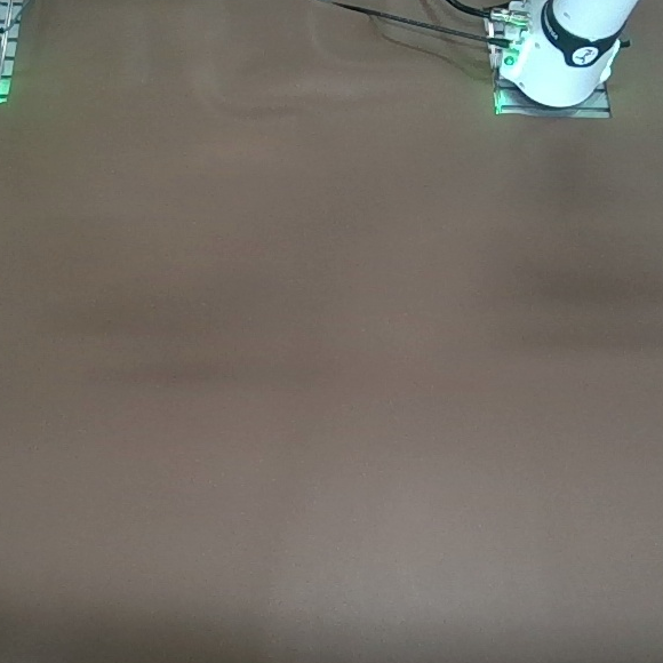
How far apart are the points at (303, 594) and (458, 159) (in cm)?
72.7
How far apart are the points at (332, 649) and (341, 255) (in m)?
0.572
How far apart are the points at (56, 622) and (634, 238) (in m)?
1.029
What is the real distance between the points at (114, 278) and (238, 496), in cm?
38.4
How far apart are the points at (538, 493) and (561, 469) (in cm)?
4.9
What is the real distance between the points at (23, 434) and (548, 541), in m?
0.747
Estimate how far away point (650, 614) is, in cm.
99.4
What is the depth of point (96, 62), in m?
1.274
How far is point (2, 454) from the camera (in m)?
1.061
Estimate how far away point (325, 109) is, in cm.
123.8
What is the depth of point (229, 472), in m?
1.050
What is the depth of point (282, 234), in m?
1.169
